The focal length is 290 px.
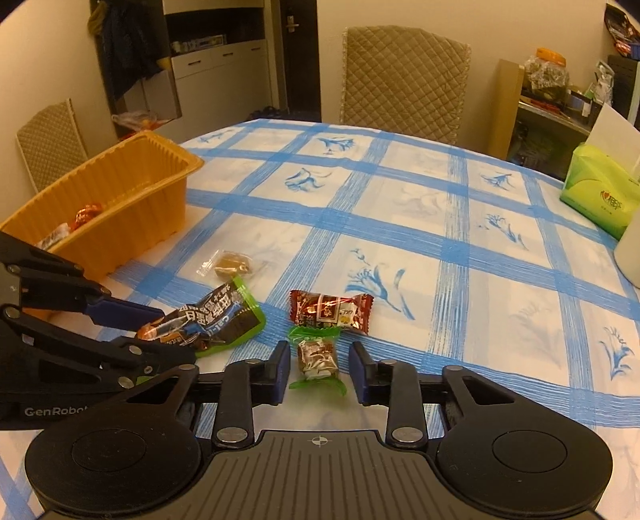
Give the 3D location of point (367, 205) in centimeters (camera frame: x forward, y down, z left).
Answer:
(27.6, -6.8, -4.6)

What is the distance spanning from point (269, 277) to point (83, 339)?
0.14 m

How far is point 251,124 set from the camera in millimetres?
469

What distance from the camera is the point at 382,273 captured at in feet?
0.70

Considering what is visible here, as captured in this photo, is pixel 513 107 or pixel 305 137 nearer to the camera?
pixel 305 137

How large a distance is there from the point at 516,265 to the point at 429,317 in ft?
0.35

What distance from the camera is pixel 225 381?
0.08m

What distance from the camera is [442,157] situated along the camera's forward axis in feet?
1.17

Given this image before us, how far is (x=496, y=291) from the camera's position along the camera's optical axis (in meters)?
0.20

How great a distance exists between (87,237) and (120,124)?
217.6 cm

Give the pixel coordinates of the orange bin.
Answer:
(120, 200)

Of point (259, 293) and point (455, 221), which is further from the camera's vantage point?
point (455, 221)

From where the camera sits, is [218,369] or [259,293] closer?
[218,369]

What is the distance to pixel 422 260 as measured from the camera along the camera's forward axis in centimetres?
22.2

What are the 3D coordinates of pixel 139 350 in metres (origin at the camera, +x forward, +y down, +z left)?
(0.120, 0.035, 0.085)

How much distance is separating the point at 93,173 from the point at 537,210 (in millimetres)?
547

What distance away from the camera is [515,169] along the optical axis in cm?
34.5

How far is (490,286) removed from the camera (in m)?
0.20
